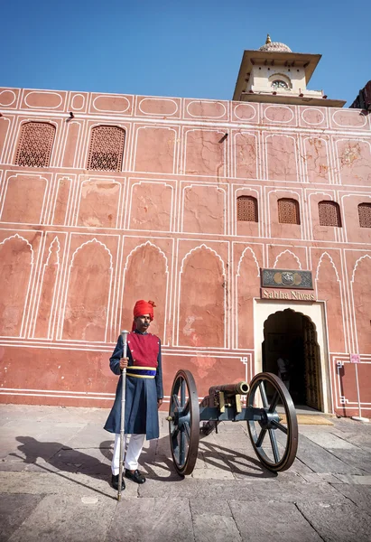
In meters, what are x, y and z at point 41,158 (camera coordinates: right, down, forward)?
(-4.12, -3.23, 9.05)

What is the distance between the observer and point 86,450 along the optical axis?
410 cm

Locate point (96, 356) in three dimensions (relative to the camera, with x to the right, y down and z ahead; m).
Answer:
(-2.12, 2.02, 7.48)

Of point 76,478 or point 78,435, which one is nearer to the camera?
point 76,478

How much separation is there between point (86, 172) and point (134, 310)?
650 centimetres

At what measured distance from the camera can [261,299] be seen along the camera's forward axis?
8.05 m

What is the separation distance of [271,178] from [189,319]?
4.72 meters

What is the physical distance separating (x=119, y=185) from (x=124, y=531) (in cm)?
793

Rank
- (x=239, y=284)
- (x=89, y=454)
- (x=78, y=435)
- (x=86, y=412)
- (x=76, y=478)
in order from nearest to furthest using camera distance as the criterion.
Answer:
(x=76, y=478) → (x=89, y=454) → (x=78, y=435) → (x=86, y=412) → (x=239, y=284)

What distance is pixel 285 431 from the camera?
3.42 m

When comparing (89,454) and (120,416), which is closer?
(120,416)

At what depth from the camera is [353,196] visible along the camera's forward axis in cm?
902

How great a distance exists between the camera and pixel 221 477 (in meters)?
3.39

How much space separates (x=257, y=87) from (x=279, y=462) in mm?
17234

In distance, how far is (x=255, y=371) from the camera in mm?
7555

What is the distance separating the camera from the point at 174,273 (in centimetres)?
816

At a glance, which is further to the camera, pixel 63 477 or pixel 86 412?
pixel 86 412

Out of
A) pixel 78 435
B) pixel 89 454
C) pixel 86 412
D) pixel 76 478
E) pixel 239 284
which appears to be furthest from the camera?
pixel 239 284

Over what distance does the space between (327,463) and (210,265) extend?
5.09 m

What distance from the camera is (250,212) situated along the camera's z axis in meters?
8.86

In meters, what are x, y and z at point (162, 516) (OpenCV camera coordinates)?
(-0.19, 1.94, 2.50)

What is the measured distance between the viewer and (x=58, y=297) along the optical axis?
788cm

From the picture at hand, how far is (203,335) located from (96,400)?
2895 millimetres
